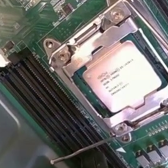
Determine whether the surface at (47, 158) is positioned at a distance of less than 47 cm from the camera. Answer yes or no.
yes
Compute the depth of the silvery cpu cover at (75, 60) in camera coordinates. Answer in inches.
6.4 in
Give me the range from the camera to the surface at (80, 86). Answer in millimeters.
175 mm
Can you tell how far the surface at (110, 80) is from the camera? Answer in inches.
6.4 in
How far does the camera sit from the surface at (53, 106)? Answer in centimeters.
18.5 cm
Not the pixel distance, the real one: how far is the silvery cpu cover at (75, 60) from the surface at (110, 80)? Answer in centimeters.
2.8 cm
